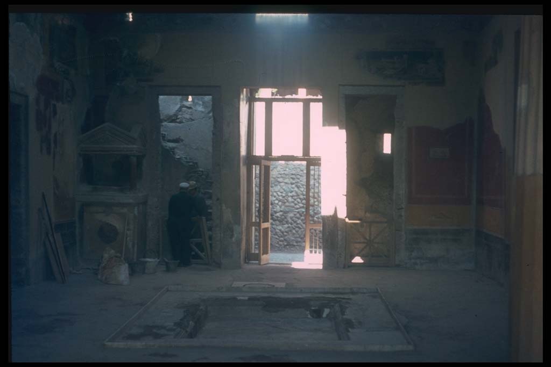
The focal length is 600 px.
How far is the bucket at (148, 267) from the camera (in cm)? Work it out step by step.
Endpoints: (139, 260), (159, 260)
Actual size ~ 30.6 cm
Size in the image = 159 - 139 = 20 px
Distance = focal length * actual size / size in the image = 600 * 30.6 / 20 = 918.0 cm
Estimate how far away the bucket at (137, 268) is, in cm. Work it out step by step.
Endpoints: (129, 268), (144, 266)
Actual size ~ 23.5 cm
Size in the image = sqrt((144 - 129)**2 + (268 - 266)**2) = 15 px
Distance = focal length * actual size / size in the image = 600 * 23.5 / 15 = 940.0 cm
